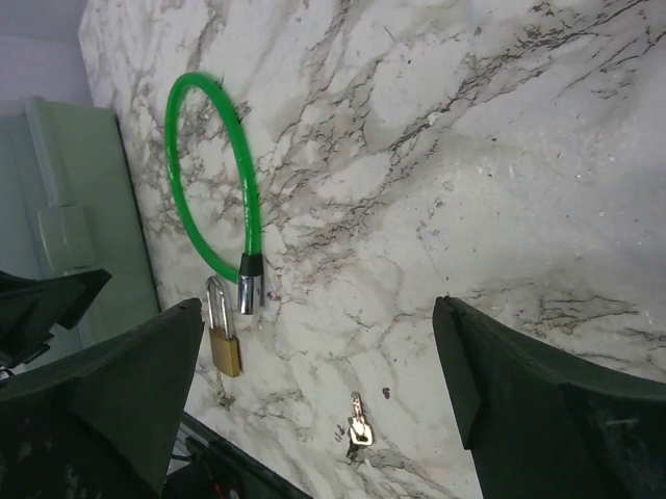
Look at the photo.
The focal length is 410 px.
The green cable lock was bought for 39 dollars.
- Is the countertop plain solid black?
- No, it's pale with dark veins.
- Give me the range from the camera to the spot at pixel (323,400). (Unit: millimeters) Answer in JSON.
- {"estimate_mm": 355}
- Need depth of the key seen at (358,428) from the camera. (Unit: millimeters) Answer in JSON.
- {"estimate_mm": 324}
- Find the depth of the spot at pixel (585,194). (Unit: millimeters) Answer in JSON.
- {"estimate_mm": 171}
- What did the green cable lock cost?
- The green cable lock cost 39 dollars.
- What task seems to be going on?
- Possibly picking up a lock or key.
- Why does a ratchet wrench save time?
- It turns a fastener without being lifted off and reset after each stroke.
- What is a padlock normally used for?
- Securing things against unwanted access.
